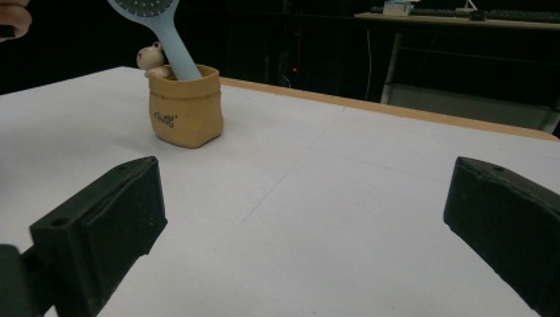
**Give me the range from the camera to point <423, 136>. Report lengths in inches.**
14.2 inches

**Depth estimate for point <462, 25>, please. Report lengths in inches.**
35.5 inches

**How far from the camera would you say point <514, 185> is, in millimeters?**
68 millimeters

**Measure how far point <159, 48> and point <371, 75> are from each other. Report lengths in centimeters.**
155.3 centimeters

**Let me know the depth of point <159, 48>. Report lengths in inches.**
11.8 inches

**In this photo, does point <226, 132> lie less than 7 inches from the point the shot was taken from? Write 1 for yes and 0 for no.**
0

